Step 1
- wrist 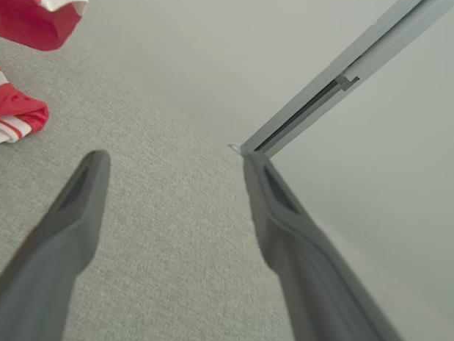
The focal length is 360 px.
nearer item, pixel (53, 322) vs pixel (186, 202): pixel (53, 322)
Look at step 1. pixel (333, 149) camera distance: 795 millimeters
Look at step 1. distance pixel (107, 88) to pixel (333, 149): 567 millimeters
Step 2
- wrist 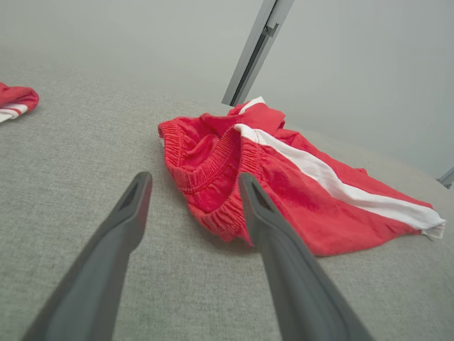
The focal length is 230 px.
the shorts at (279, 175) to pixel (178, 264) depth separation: 44 millimeters
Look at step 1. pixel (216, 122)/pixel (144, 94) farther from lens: pixel (216, 122)
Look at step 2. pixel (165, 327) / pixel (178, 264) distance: 37 millimeters
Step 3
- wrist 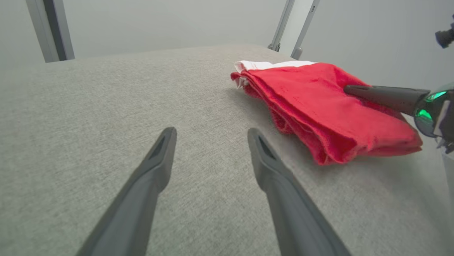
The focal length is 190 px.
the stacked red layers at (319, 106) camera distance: 200 millimeters
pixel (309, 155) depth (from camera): 198 millimeters
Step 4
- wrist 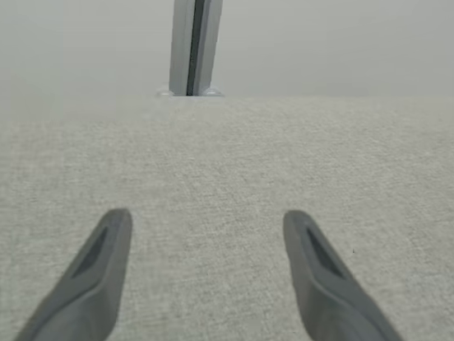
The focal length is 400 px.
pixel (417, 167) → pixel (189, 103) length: 166 millimeters
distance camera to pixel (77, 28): 545 millimeters
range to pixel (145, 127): 269 millimeters
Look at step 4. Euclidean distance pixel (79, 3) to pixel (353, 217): 476 millimeters
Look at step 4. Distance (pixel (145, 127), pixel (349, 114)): 158 millimeters
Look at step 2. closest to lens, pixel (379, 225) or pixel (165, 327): pixel (165, 327)
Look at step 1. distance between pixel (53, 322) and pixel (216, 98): 683 millimeters
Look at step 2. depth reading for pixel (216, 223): 161 millimeters
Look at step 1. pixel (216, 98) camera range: 727 millimeters
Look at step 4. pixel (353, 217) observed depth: 208 millimeters
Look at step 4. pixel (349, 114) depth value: 320 millimeters
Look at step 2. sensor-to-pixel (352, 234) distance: 233 millimeters
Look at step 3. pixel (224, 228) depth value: 124 millimeters
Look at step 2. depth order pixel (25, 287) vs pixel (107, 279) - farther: pixel (25, 287)
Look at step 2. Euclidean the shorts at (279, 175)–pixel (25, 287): 185 millimeters
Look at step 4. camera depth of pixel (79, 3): 530 millimeters
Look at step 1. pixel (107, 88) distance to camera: 346 millimeters
